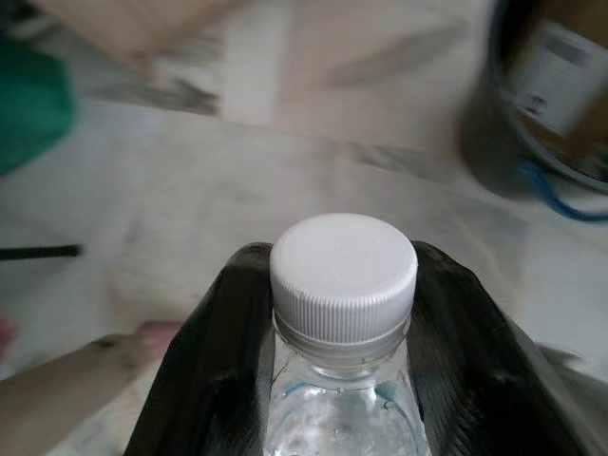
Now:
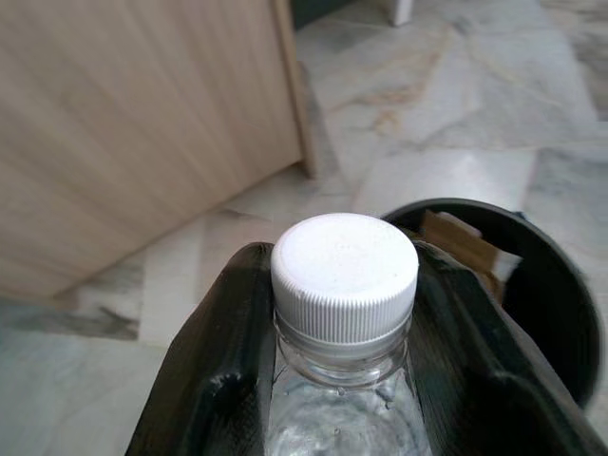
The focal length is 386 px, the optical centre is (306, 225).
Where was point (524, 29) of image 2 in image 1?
out of view
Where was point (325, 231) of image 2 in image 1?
moved
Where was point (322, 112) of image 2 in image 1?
out of view
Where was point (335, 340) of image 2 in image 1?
moved
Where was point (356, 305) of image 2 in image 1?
moved
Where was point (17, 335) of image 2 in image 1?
[98, 103]
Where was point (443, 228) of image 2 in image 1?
out of view
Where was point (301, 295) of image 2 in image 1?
moved
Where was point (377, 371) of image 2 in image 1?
moved
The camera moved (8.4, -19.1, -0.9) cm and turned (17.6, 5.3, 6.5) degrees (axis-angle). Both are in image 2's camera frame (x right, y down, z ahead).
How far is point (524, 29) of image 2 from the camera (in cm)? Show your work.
Same point in image 1: out of view, so can't triangulate
Estimated depth ≈ 92.5 cm
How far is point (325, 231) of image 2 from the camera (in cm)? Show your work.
Same point in image 1: it moved, so can't triangulate
Estimated depth ≈ 8.1 cm
